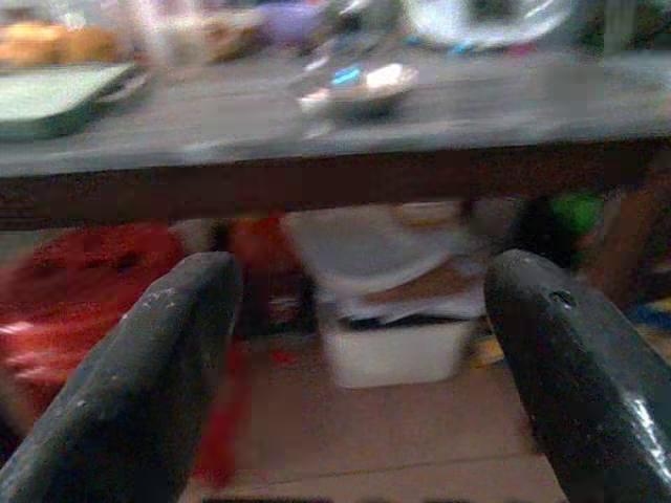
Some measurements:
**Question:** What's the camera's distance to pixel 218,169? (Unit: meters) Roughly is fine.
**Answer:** 0.35 m

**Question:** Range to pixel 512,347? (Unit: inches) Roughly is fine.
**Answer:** 3 in

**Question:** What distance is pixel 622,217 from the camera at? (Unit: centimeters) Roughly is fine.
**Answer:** 50 cm

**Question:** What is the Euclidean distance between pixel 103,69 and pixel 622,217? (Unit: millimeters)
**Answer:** 647 mm

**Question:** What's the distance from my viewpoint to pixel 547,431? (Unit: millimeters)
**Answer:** 72 mm

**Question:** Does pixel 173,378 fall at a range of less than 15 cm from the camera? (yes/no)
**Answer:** yes

